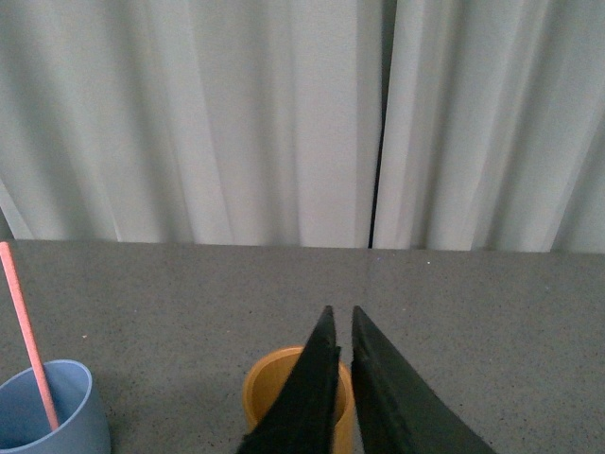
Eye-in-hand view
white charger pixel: Not in view
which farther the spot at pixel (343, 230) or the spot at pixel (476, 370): spot at pixel (343, 230)
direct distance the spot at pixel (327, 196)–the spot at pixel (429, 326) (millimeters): 254
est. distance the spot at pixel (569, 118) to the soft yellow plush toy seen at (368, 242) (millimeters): Not in the image
